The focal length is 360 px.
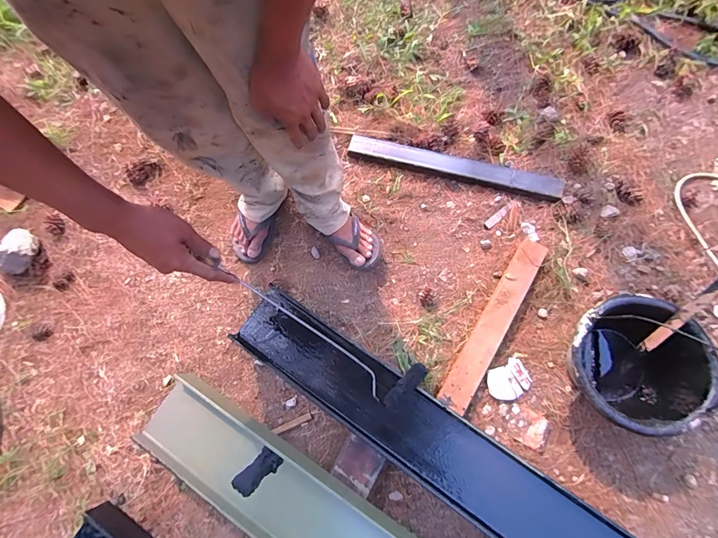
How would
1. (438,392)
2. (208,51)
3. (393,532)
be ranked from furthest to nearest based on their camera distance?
(438,392) > (393,532) > (208,51)

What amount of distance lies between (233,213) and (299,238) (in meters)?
0.207

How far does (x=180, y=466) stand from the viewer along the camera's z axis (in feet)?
2.399

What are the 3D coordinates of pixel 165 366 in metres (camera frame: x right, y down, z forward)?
(-0.489, 0.246, 0.910)

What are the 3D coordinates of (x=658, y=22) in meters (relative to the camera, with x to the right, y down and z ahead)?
(0.886, -0.727, 1.061)

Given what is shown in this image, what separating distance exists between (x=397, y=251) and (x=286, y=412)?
0.489 m

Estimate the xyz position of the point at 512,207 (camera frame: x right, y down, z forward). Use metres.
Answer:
(0.401, -0.160, 0.940)

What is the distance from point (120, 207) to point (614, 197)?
1.073 metres

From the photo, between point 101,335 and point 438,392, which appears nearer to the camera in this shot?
point 438,392

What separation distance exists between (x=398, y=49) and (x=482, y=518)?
48.79 inches

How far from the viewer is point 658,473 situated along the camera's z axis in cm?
77.8

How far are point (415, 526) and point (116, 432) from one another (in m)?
0.728

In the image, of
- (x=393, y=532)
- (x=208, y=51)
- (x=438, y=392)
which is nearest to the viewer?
(x=208, y=51)

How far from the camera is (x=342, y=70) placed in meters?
1.086

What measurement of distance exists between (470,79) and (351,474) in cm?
111.8

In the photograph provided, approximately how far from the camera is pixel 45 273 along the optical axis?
0.971 meters

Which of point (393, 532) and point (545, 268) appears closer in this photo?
point (393, 532)

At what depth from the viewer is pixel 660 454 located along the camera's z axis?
78.7 cm

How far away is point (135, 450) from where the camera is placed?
847 mm

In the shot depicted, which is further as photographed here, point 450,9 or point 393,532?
point 450,9

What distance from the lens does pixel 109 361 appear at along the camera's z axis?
36.23 inches

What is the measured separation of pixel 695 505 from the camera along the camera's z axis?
2.517ft

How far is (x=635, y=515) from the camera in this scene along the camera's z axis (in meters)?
0.763
